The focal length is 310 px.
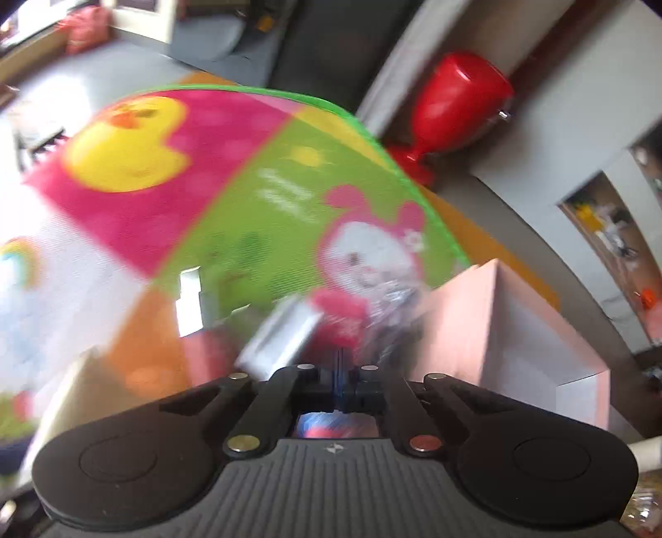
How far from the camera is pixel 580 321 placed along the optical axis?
1362 millimetres

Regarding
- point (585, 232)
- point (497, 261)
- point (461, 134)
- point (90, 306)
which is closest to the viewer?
point (90, 306)

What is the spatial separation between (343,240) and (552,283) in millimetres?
1627

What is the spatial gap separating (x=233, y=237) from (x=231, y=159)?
6.7cm

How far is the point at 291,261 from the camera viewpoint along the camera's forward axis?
7.43 inches

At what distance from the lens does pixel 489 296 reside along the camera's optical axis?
155mm

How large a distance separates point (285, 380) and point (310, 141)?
21.0 centimetres

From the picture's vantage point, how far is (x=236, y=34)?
0.746 metres

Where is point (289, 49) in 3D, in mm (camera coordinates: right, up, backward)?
(-165, 830, -871)

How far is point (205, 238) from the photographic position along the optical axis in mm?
172

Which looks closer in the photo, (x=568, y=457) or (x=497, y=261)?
(x=568, y=457)

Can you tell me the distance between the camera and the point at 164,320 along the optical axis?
0.474ft

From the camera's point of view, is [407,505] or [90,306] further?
[90,306]

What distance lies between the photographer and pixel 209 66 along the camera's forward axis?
980 mm

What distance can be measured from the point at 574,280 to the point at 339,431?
201.6cm

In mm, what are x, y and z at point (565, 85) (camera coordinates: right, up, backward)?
(979, 828, -834)

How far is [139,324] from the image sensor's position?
138 millimetres

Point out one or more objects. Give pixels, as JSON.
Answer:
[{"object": "open pink cardboard box", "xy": [488, 331]}]
